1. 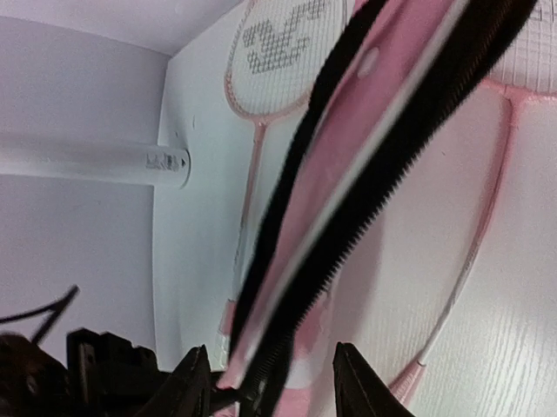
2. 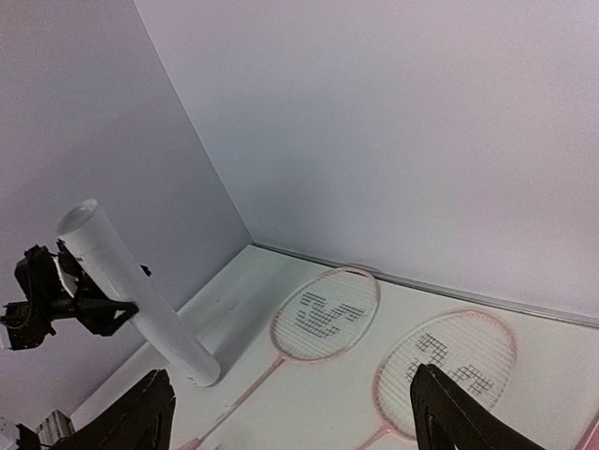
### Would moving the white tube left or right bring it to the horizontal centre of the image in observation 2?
right

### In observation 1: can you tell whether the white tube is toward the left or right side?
left

